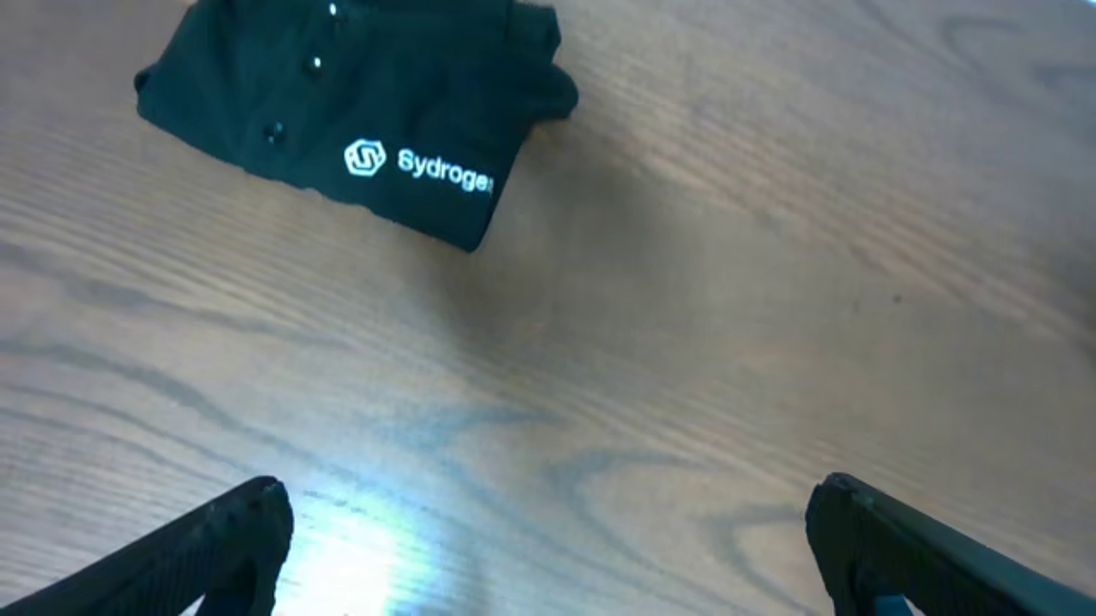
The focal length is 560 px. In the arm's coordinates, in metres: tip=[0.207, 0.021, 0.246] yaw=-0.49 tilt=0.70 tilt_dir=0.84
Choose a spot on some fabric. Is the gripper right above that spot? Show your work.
Fabric: at (370, 101)
Spot straight below the gripper: (465, 451)
Error right in the picture ≈ -0.068 m
Error up in the picture ≈ 0.203 m
Picture right, in the arm's axes = (cos(yaw), sin(yaw)) = (cos(-0.49), sin(-0.49)) = (0.882, -0.471)
Picture up, in the arm's axes = (-sin(yaw), cos(yaw)) = (0.471, 0.882)
Move = error right × picture right + error up × picture up = -0.068 × (0.882, -0.471) + 0.203 × (0.471, 0.882) = (0.036, 0.211) m
Goal = tip + move = (0.207, 0.021) + (0.036, 0.211) = (0.243, 0.232) m
Distance to move = √(0.036² + 0.211²) = 0.214 m
Lined up (within 0.02 m)? 0.214 ≥ 0.02, so no
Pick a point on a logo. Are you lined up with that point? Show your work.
Logo: at (363, 154)
Spot straight below the gripper: (465, 451)
Error right in the picture ≈ -0.069 m
Error up in the picture ≈ 0.167 m
Picture right, in the arm's axes = (cos(yaw), sin(yaw)) = (cos(-0.49), sin(-0.49)) = (0.882, -0.471)
Picture up, in the arm's axes = (-sin(yaw), cos(yaw)) = (0.471, 0.882)
Move = error right × picture right + error up × picture up = -0.069 × (0.882, -0.471) + 0.167 × (0.471, 0.882) = (0.018, 0.180) m
Goal = tip + move = (0.207, 0.021) + (0.018, 0.180) = (0.225, 0.201) m
Distance to move = √(0.018² + 0.180²) = 0.181 m
Lined up (within 0.02 m)? 0.181 ≥ 0.02, so no
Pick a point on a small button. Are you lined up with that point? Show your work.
Small button: at (276, 129)
Spot straight below the gripper: (465, 451)
Error right in the picture ≈ -0.118 m
Error up in the picture ≈ 0.179 m
Picture right, in the arm's axes = (cos(yaw), sin(yaw)) = (cos(-0.49), sin(-0.49)) = (0.882, -0.471)
Picture up, in the arm's axes = (-sin(yaw), cos(yaw)) = (0.471, 0.882)
Move = error right × picture right + error up × picture up = -0.118 × (0.882, -0.471) + 0.179 × (0.471, 0.882) = (-0.020, 0.213) m
Goal = tip + move = (0.207, 0.021) + (-0.020, 0.213) = (0.187, 0.234) m
Distance to move = √((-0.020)² + 0.213²) = 0.214 m
Lined up (within 0.02 m)? 0.214 ≥ 0.02, so no
